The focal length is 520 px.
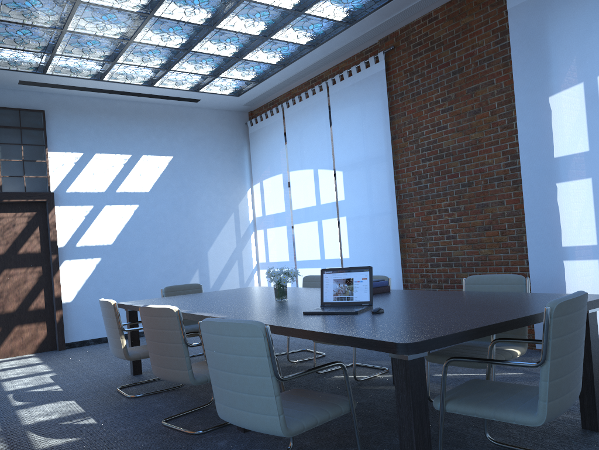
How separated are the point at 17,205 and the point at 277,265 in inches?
169

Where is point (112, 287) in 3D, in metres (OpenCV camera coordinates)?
(-3.07, 0.68, 8.49)

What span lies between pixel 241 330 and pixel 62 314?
256 inches

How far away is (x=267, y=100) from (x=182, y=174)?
2.03 metres

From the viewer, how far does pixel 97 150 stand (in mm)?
8480

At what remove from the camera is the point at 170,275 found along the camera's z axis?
9.06 m

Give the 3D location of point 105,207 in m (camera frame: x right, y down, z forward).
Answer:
(-3.19, -0.63, 8.50)

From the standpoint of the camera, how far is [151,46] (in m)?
6.71

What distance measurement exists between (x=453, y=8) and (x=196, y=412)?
205 inches

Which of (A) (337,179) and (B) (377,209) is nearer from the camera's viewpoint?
(B) (377,209)

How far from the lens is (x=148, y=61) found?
719 centimetres

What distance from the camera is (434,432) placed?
3339mm

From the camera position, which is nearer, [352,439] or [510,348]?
[352,439]

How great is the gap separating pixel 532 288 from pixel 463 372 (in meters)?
1.28

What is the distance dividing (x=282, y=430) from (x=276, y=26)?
5335 millimetres

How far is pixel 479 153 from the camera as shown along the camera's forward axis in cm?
585

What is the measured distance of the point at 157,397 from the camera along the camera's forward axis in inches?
187

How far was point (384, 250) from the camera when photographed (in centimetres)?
710

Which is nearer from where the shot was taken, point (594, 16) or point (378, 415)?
point (378, 415)

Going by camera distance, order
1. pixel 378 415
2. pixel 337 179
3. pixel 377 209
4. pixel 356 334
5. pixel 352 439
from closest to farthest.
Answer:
pixel 356 334
pixel 352 439
pixel 378 415
pixel 377 209
pixel 337 179

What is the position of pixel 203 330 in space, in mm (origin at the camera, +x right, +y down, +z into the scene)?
(-505, 446, 2721)

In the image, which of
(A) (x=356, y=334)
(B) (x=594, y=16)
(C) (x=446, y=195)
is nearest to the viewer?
(A) (x=356, y=334)

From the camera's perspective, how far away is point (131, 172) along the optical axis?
28.8 feet
